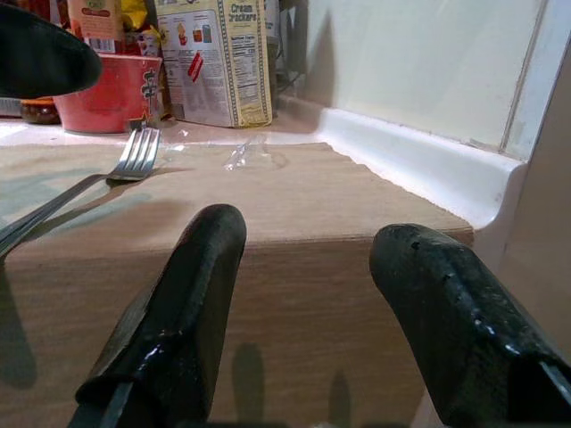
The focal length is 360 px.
Relative to the camera, the point at (147, 291) sits at a depth of 6.8 centimetres.
The distance from the camera to the point at (475, 102) is 22.9 centimetres.
Of the point at (33, 371) and the point at (127, 53), the more remote from the camera is the point at (127, 53).
Seen from the camera, the point at (176, 222) lies at a depth of 18.9 centimetres.
Seen from the camera, the point at (295, 209) lies at a depth of 21.4 centimetres.
